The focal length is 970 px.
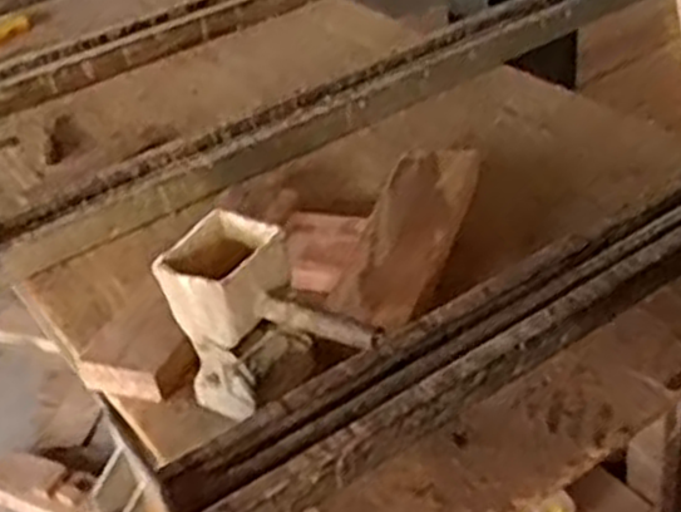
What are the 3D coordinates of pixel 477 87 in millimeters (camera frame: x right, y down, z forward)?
(209, -256, 1498)

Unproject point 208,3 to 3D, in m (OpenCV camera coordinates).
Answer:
(-0.225, -0.433, 1.714)

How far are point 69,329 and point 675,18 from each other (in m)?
1.48

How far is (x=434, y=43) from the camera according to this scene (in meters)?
1.49

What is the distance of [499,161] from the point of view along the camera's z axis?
4.242 feet

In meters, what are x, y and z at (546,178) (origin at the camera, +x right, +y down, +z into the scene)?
(0.261, -0.097, 1.238)

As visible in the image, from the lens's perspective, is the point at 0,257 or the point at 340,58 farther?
the point at 340,58

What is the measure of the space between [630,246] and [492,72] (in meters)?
0.51

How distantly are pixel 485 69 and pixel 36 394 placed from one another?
1.17 metres

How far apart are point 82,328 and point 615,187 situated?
663 millimetres

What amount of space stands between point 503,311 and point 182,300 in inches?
13.24

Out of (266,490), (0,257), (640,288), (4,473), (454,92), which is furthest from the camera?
(4,473)

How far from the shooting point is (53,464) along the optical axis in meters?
1.94

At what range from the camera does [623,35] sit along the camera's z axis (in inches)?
84.67

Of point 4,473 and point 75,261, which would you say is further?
point 4,473

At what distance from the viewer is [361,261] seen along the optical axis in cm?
110.8

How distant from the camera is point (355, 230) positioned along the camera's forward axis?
120.6cm

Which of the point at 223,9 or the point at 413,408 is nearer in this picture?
the point at 413,408

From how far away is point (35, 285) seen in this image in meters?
1.22

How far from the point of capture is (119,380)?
3.440ft

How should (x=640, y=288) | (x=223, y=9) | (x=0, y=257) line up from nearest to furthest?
(x=640, y=288)
(x=0, y=257)
(x=223, y=9)

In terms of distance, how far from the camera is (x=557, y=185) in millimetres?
1223

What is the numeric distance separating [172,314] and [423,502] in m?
0.32
